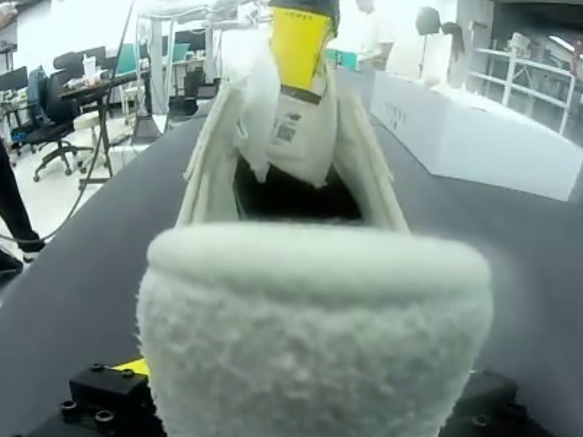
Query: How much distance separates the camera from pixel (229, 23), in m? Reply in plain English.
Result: Pixel (229, 23) has a depth from the camera of 2.616 meters.
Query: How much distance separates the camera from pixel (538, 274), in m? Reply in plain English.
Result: Pixel (538, 274) has a depth from the camera of 0.198 meters.
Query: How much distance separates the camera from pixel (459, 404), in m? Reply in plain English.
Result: Pixel (459, 404) has a depth from the camera of 0.058 meters.
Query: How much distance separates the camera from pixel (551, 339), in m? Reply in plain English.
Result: Pixel (551, 339) has a depth from the camera of 0.139 meters.
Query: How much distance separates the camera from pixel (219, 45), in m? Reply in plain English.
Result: Pixel (219, 45) has a depth from the camera of 3.214 meters.
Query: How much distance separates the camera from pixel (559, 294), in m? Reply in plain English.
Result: Pixel (559, 294) has a depth from the camera of 0.176 meters.
